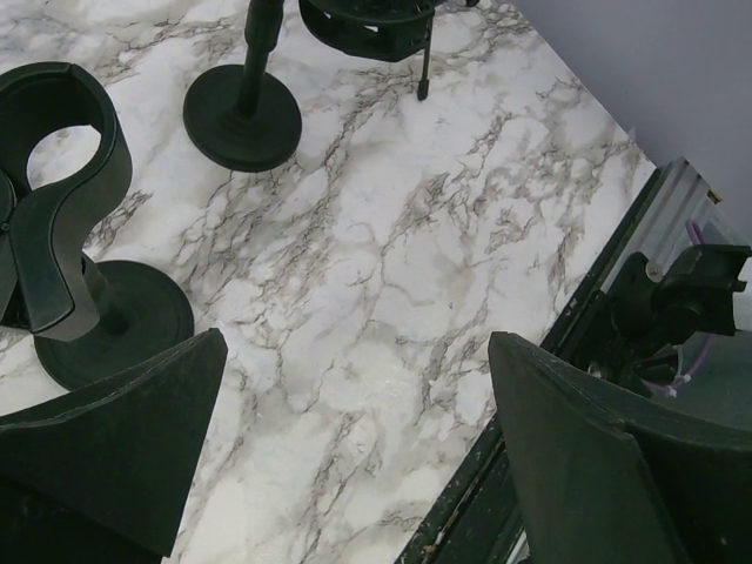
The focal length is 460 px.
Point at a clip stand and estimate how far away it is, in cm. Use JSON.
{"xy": [241, 116], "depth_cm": 42.8}
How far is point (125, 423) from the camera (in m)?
0.089
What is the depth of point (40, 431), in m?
0.068
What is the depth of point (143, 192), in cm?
39.6
